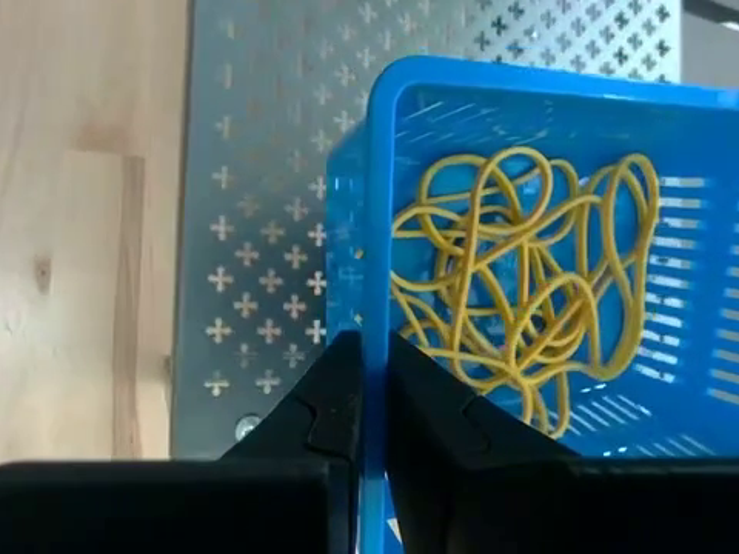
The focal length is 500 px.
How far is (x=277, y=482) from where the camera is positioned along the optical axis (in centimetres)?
3.5

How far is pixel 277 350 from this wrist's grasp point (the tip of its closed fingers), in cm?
5.7

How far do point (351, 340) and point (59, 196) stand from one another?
22.5cm

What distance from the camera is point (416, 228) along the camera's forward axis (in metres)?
0.157

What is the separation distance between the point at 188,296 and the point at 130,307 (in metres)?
0.139

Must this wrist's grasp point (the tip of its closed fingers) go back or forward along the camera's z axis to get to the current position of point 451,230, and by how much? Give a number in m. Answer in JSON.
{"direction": "forward", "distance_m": 0.046}

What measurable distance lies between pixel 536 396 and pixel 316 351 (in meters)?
0.077

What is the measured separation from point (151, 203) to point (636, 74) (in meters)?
0.246

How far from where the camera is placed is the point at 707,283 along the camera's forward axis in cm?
17.1

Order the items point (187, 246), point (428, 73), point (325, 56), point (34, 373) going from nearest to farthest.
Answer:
point (428, 73) → point (187, 246) → point (325, 56) → point (34, 373)

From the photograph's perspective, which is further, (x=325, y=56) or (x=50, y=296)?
(x=50, y=296)

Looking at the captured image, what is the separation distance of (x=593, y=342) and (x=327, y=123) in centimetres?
11.8

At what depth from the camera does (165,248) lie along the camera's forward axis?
271 millimetres

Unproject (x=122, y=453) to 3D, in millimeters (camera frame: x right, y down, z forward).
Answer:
(-133, 95, 260)

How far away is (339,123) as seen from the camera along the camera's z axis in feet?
0.557

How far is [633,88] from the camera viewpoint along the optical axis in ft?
0.314

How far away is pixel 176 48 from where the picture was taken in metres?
0.275

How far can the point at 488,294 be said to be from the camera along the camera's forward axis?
0.166 metres

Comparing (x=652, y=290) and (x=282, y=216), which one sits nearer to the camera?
(x=282, y=216)

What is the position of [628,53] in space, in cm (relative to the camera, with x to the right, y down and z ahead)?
(11.3, -9.8, 22.7)

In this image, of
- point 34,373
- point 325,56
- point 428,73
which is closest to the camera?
point 428,73

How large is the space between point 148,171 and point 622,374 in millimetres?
247

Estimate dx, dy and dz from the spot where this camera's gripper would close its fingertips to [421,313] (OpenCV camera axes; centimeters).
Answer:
(1.4, -0.7, 4.6)

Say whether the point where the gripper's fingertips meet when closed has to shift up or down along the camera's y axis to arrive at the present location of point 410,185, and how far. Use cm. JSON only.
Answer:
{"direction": "up", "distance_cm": 4.7}

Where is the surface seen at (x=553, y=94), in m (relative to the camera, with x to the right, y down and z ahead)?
(0.033, -0.033, 0.093)

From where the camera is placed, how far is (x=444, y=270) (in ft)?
0.510
